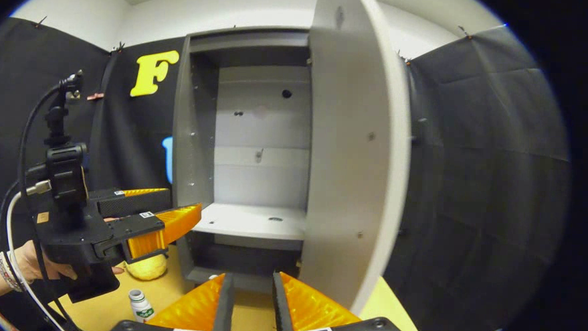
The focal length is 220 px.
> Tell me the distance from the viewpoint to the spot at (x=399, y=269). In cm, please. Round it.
Close to 101 cm.
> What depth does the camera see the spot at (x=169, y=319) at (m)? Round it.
About 0.07 m.
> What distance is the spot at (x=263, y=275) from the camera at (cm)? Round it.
Roughly 56 cm from the viewpoint.
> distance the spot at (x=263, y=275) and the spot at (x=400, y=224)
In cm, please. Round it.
Estimated: 89 cm.
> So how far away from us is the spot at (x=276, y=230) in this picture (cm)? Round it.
It's about 51 cm away.
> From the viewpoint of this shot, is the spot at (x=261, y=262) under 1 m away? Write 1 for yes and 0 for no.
1
